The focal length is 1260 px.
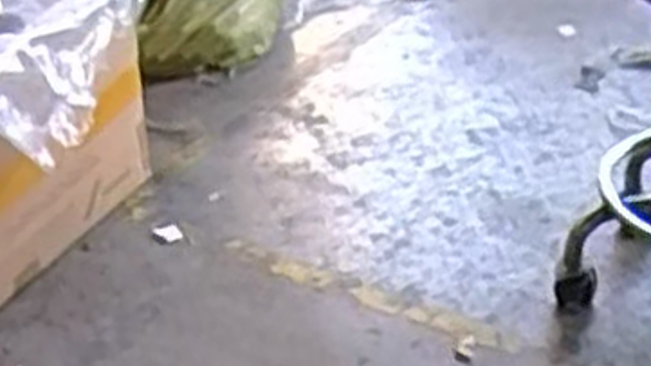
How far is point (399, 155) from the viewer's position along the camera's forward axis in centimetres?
194.2

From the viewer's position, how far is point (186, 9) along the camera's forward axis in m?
2.075

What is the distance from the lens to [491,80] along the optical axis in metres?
2.139

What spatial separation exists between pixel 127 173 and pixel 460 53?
69.7cm

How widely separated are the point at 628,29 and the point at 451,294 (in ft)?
2.634

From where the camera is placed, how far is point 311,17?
7.613 ft

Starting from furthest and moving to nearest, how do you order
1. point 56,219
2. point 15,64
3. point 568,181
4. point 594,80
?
point 594,80
point 568,181
point 56,219
point 15,64

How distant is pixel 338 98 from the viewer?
2.093m

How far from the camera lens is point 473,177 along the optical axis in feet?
6.177

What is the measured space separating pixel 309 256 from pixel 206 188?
0.738 feet

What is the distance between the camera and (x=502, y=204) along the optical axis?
1.824 metres

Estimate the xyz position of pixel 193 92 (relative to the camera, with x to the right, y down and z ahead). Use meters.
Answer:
(-0.222, -0.152, 2.118)

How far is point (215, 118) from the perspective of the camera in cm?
202.7

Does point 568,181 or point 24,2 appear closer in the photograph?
point 24,2

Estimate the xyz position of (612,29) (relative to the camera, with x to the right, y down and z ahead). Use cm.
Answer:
(51.1, -27.3, 222.7)

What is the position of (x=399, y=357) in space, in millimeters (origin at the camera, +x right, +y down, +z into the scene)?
(90, 213, 1550)

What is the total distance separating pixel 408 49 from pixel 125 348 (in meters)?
0.896

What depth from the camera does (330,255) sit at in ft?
5.676

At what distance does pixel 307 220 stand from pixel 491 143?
354mm

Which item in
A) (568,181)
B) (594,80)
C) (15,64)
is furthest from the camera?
(594,80)

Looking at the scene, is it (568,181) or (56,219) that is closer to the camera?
(56,219)

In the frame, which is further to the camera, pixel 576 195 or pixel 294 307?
pixel 576 195

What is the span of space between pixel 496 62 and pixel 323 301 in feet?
2.371
